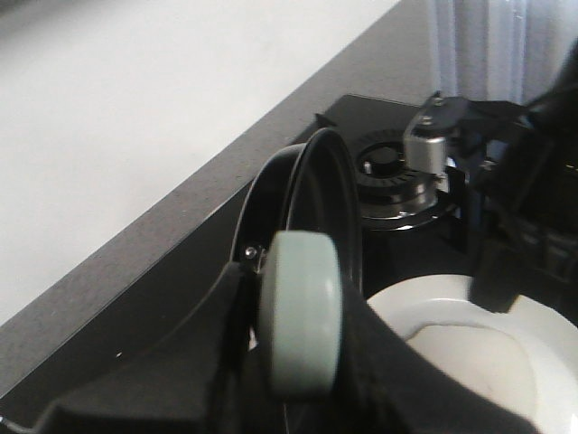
How far from the camera would you say the spot at pixel (88, 124) is (centimeters)? Roughly is fine.
52cm

How far from the camera would you say the spot at pixel (127, 371) is (centimeters)? Roughly is fine.
7cm

How far from the camera would you say the spot at pixel (346, 117) is (centimeters)? Roughly is fine.
67cm

How far from the camera would you say the spot at pixel (61, 184) is (centimeters)? Roughly is fine.
52cm

How far from the camera would you say the spot at pixel (155, 268) is (centimeters)? Roughly is fine.
53cm

